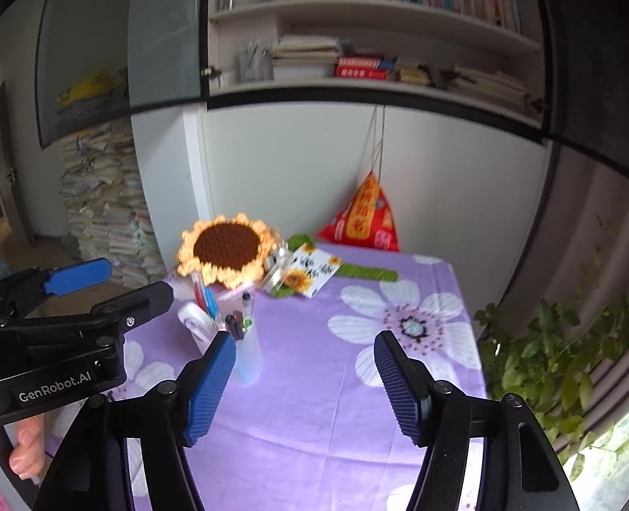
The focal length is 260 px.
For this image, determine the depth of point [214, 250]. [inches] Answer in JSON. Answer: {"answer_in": 17.7}
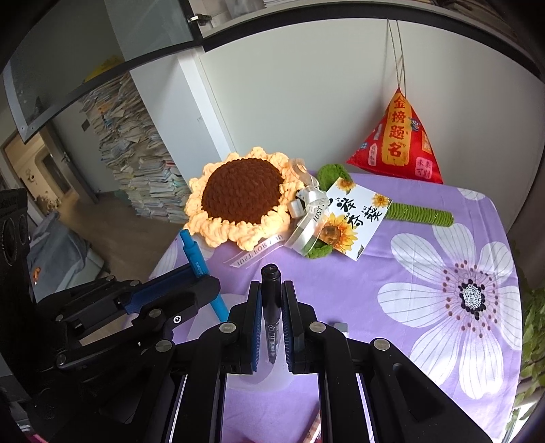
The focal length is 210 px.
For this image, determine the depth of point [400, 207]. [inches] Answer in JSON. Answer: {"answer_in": 9.9}
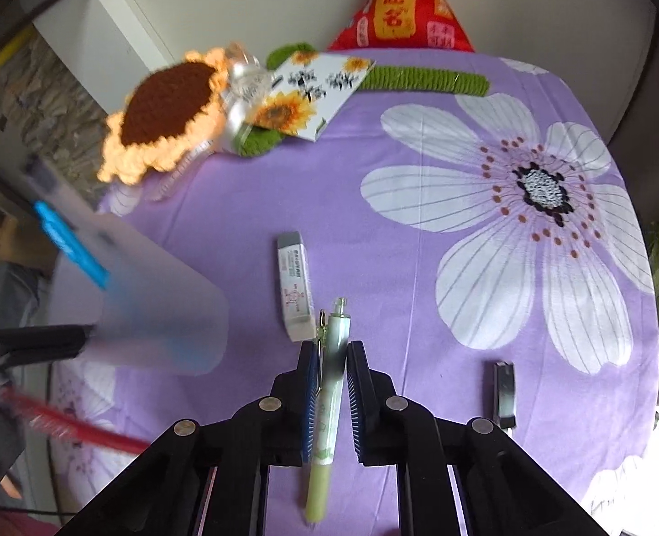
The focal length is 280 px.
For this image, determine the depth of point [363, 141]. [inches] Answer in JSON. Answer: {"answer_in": 8.0}
